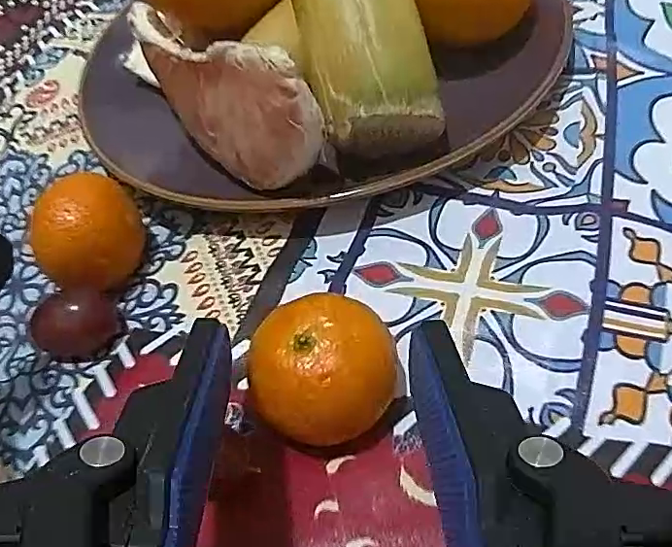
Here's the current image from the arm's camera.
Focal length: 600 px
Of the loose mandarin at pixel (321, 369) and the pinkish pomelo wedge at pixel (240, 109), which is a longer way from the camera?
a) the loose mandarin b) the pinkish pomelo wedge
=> b) the pinkish pomelo wedge
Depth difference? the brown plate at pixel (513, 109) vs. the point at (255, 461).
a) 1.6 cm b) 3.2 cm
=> b) 3.2 cm
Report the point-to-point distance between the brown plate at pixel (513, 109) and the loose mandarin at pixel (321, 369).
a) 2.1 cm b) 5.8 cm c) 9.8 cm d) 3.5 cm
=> c) 9.8 cm
